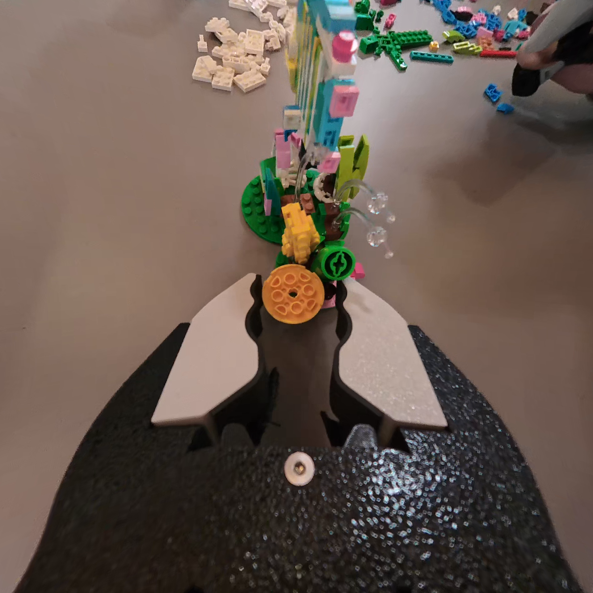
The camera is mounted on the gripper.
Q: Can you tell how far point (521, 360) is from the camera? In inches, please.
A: Roughly 6.5 inches from the viewpoint.
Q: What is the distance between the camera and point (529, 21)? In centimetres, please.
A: I'd estimate 32.0 centimetres.
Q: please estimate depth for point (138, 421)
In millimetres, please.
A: 61 millimetres.
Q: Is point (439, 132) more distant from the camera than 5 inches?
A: yes
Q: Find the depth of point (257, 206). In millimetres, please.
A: Close to 174 millimetres.
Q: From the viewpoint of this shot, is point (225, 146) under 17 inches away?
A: yes
